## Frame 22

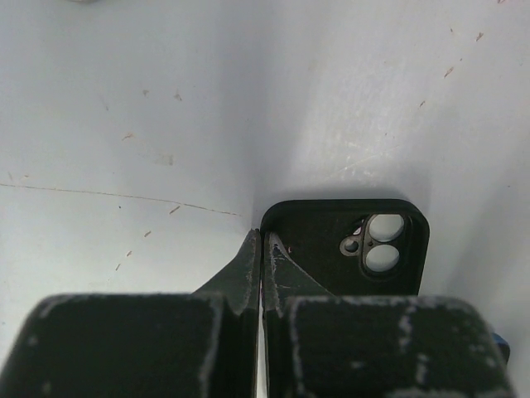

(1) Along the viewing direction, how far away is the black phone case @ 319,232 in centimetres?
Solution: roughly 15.1 centimetres
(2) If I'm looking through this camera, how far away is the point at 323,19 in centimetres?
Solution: roughly 11.9 centimetres
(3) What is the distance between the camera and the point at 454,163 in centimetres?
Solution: roughly 14.1 centimetres
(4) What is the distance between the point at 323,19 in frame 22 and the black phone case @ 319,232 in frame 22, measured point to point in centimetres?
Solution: roughly 8.8 centimetres
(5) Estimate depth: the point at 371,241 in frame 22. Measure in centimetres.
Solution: roughly 15.5 centimetres
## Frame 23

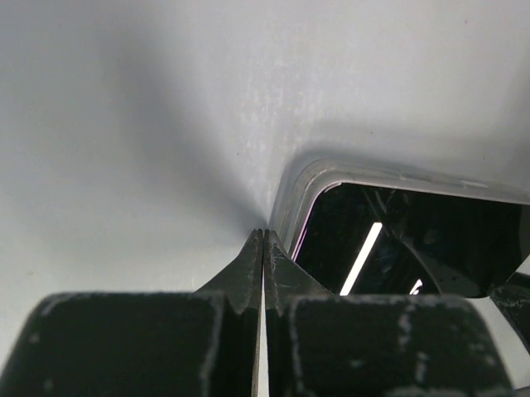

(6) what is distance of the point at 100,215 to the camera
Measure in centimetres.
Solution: roughly 12.5 centimetres
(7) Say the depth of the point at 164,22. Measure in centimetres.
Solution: roughly 10.2 centimetres
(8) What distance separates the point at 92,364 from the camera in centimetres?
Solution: roughly 2.9 centimetres
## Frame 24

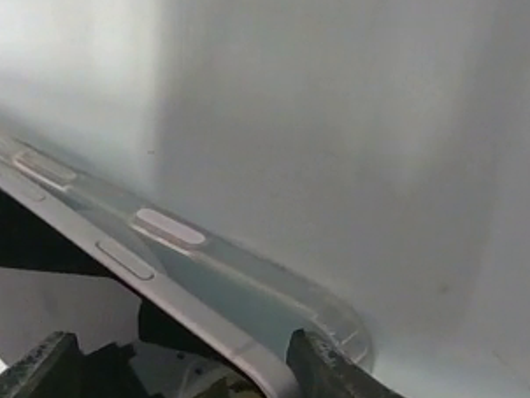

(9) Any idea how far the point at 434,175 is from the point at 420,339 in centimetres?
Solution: roughly 3.3 centimetres
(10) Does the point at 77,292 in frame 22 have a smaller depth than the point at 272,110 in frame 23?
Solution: no
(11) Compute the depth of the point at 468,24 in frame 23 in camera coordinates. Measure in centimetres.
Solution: roughly 12.9 centimetres
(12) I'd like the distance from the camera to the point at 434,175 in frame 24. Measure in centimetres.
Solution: roughly 12.6 centimetres
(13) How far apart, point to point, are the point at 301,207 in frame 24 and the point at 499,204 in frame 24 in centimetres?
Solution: roughly 3.9 centimetres
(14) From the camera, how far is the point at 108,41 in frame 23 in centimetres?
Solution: roughly 10.1 centimetres
